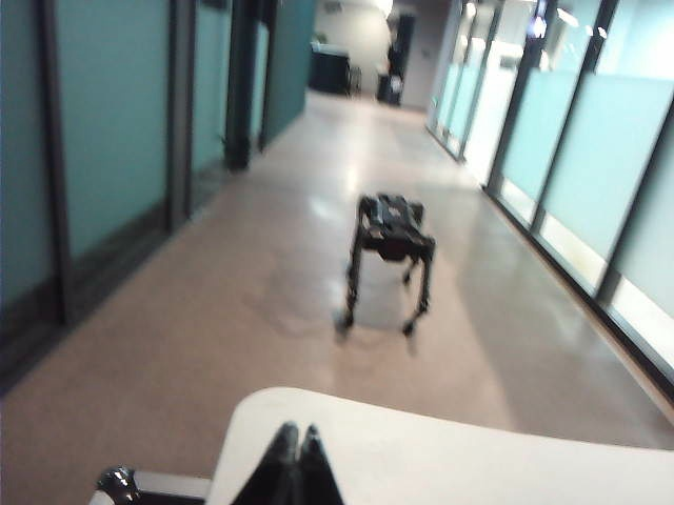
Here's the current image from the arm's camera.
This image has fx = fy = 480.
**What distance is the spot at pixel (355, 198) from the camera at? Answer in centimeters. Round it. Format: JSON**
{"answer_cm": 396}

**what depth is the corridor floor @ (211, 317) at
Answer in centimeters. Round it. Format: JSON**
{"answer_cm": 200}

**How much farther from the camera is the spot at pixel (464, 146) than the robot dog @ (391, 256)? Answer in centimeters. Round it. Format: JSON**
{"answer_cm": 379}

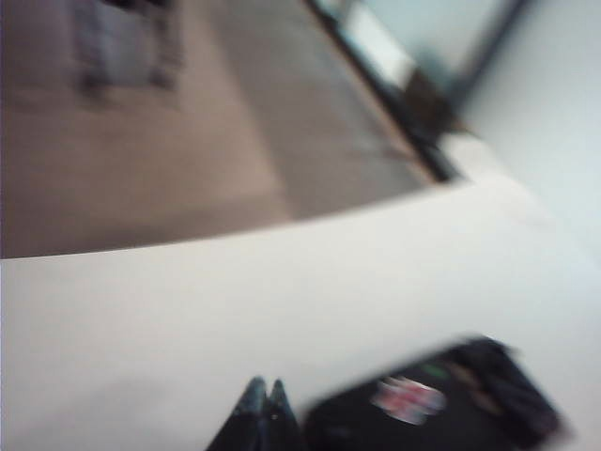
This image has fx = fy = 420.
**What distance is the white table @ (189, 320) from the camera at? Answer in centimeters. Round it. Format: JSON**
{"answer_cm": 38}

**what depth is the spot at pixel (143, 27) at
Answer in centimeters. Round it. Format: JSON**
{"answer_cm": 213}

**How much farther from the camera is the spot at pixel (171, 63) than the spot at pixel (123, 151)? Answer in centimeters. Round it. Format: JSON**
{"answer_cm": 44}

